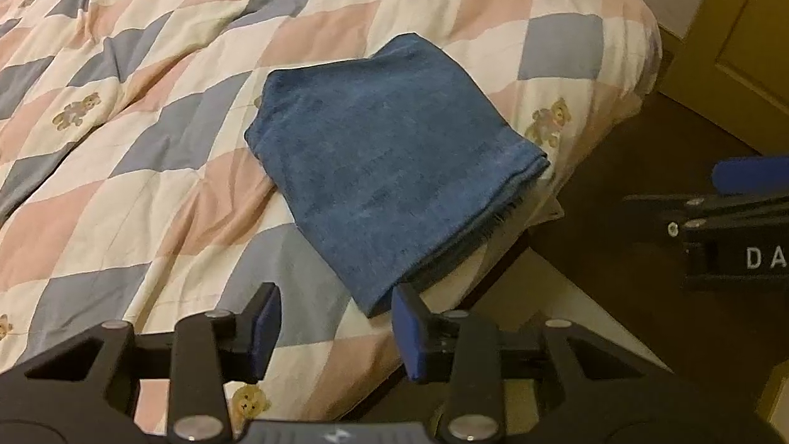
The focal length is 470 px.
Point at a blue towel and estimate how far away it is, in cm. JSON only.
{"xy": [393, 162], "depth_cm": 45.8}
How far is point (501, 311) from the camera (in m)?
0.94
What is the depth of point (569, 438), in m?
0.05
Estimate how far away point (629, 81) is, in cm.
59.5
